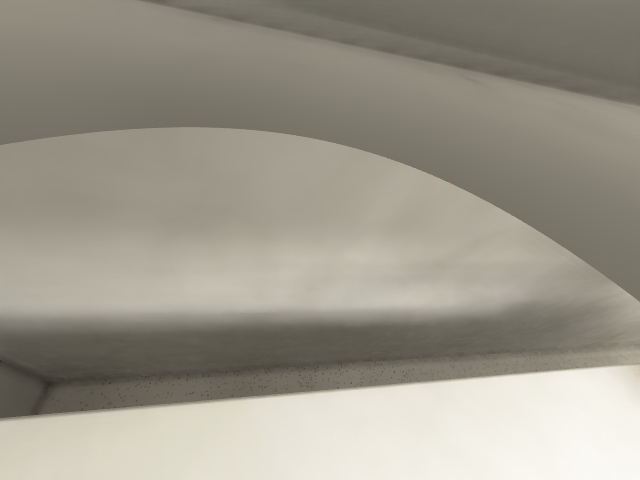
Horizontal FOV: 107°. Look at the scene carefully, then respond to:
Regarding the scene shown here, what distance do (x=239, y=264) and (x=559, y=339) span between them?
2.039m

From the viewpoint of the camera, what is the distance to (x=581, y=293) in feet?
3.380

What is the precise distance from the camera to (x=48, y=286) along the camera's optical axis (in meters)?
0.621

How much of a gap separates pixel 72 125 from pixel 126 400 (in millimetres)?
1604

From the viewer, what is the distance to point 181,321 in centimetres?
83.1

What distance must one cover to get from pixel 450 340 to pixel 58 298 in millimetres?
1618

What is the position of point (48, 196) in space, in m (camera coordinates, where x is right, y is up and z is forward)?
(-0.499, 0.080, 0.439)

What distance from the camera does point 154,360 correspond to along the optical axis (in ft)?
3.471

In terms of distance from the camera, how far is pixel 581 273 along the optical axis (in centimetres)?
89.4

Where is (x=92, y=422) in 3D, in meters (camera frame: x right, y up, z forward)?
(-0.380, -0.305, 0.400)

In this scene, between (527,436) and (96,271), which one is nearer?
(527,436)

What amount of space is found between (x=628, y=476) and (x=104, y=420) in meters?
0.999

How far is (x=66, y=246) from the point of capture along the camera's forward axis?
20.88 inches

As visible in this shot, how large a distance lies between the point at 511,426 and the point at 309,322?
0.631m

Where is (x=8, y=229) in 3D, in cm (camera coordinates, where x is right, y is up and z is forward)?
(-62.7, 2.1, 48.2)

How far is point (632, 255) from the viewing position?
1.5 cm

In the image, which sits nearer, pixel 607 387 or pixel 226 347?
pixel 607 387

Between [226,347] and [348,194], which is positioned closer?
[348,194]

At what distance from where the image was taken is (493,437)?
1.593 ft

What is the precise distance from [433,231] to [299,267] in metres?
0.373

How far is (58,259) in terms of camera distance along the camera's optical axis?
556mm

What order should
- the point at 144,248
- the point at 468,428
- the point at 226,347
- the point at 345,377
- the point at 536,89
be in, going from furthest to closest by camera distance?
the point at 345,377
the point at 226,347
the point at 144,248
the point at 468,428
the point at 536,89

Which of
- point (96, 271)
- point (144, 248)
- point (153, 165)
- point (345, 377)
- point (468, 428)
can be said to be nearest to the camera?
point (153, 165)
